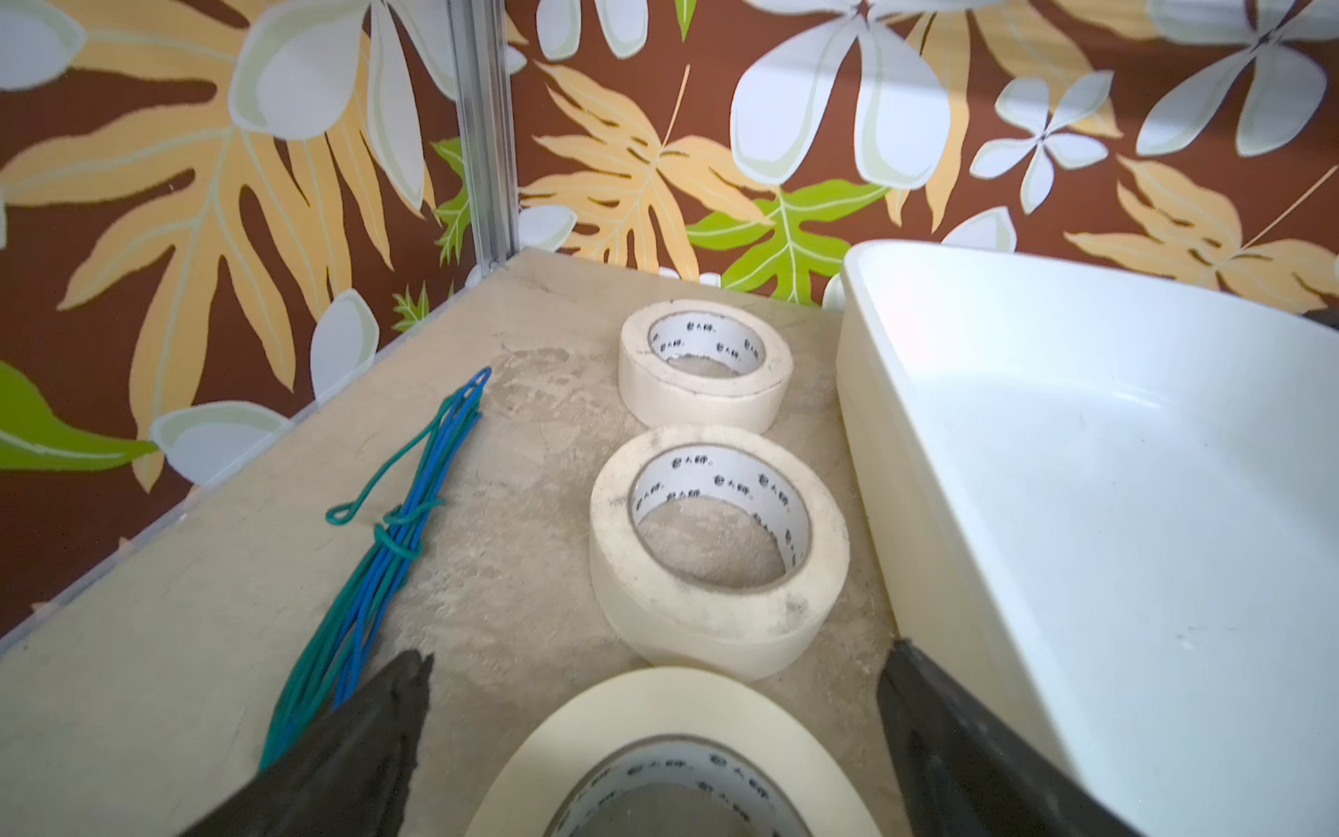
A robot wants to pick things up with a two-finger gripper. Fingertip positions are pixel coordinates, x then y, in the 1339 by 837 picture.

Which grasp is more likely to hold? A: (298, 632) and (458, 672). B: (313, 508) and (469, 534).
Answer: B

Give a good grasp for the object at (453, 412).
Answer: [[315, 513], [466, 531]]

